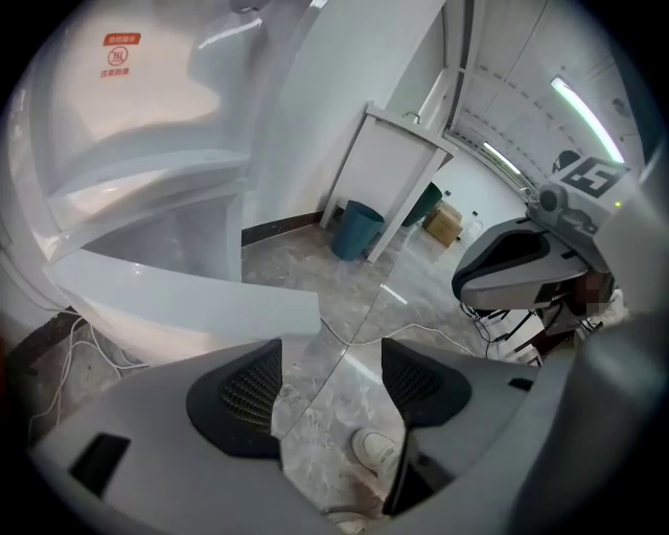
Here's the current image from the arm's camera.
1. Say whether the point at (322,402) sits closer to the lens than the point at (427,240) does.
yes
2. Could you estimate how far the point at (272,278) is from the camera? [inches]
24.4
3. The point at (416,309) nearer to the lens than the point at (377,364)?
no
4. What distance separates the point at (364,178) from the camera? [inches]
33.3
